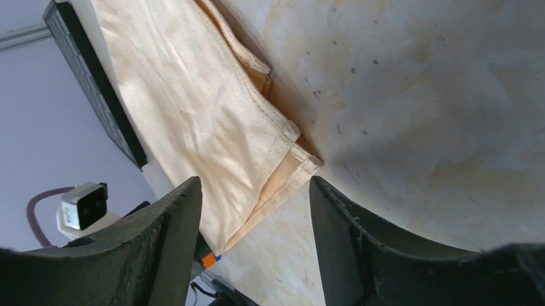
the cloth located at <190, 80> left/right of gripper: Left
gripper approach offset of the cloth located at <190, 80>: 0.10 meters
